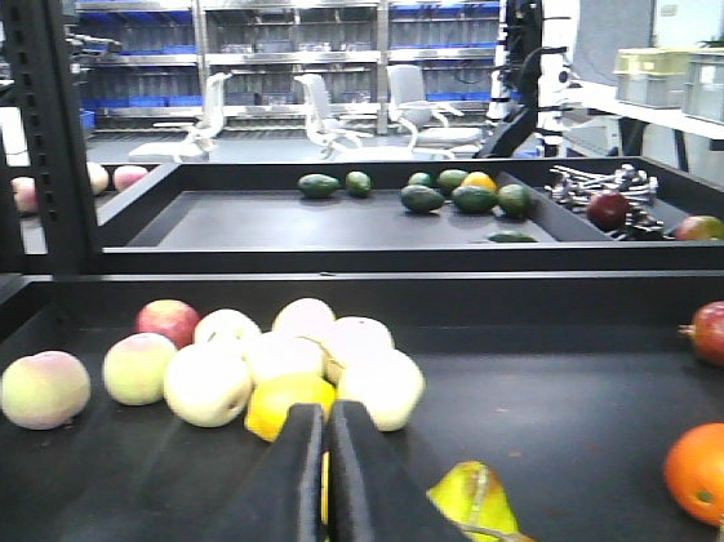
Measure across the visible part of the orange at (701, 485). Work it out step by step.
Physical span ≈ 7.3 cm
Endpoints: (701, 425), (701, 520)
Span in pixels = 520 − 425 = 95 px
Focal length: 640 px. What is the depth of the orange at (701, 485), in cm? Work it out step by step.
Depth = focal length × physical span / span in pixels = 640 × 7.3 / 95 = 49.2 cm
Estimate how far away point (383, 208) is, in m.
1.420
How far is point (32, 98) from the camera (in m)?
0.804
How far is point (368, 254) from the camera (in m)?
0.931
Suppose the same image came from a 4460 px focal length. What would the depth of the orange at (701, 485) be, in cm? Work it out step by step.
Depth = focal length × physical span / span in pixels = 4460 × 7.3 / 95 = 342.7 cm
